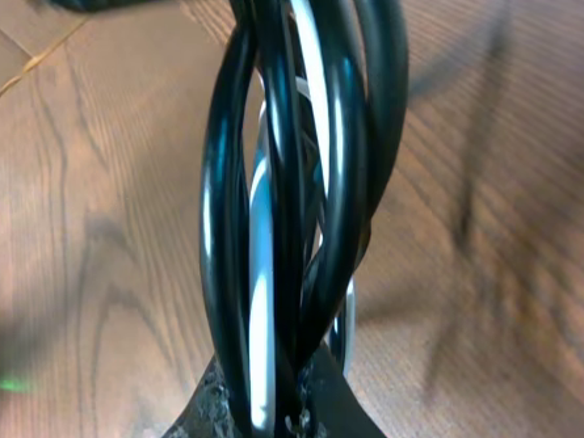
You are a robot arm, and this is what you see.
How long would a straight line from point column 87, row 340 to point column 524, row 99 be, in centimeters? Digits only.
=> 37.0
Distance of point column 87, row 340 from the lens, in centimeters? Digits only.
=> 34.1
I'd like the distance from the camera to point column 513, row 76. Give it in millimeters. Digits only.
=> 294
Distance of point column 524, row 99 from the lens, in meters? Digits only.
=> 0.282
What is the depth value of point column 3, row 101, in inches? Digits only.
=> 28.4
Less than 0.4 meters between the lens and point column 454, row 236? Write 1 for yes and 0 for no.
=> 1
